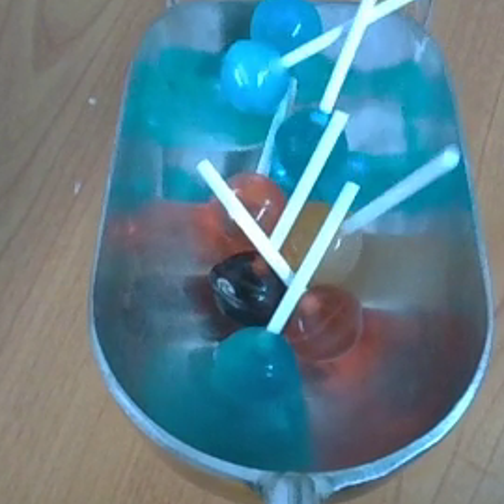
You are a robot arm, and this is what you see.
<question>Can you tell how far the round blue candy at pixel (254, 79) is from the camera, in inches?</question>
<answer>About 5.3 in from the camera.</answer>
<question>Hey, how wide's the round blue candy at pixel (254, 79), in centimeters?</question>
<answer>I'd estimate 1.3 cm.</answer>
